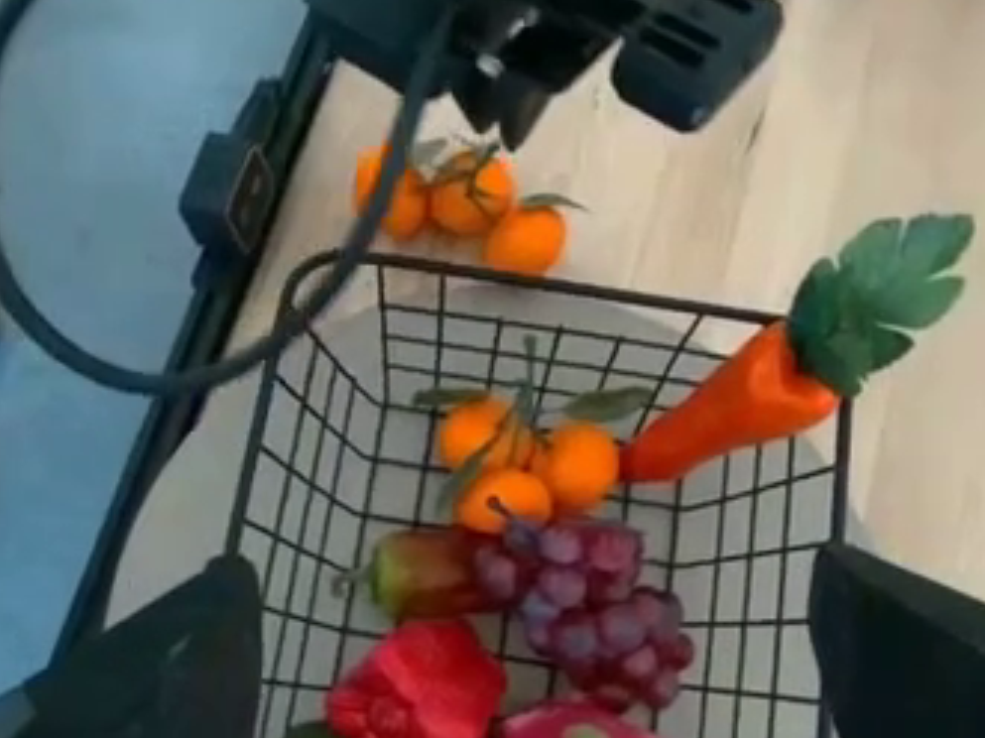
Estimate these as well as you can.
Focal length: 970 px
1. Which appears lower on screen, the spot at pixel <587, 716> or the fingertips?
the spot at pixel <587, 716>
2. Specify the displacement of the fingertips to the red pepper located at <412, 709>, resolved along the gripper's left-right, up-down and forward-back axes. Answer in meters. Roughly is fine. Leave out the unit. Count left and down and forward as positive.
[0.02, 0.18, 0.23]
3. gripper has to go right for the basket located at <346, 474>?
no
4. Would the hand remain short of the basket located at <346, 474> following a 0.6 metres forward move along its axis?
no
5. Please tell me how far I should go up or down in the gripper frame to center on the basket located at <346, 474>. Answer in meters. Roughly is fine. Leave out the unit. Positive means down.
0.13
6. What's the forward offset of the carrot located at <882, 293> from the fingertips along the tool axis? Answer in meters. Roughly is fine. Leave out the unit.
0.23
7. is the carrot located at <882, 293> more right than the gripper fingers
yes
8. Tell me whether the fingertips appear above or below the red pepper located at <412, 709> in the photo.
above
